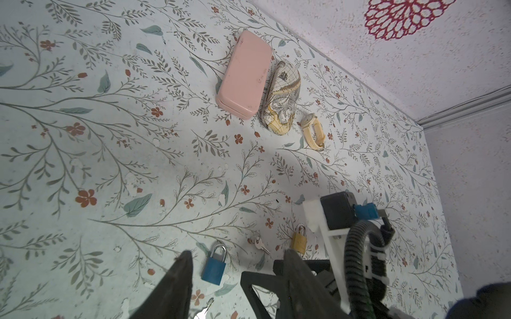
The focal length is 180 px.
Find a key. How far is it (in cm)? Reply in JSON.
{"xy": [259, 245], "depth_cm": 26.6}
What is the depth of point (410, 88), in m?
0.60
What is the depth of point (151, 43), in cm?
27.8
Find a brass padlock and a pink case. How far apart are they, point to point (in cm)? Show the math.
Brass padlock: at (299, 242), depth ≈ 28.5 cm
Pink case: at (240, 93), depth ≈ 28.7 cm
Gap across the image ≈ 24.2 cm
Depth gap = 28.7 - 28.5 = 0.2 cm
Total distance = √(gap across the image² + depth gap²) = √(24.2² + 0.2²) = 24.2 cm
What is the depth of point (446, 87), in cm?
56.8
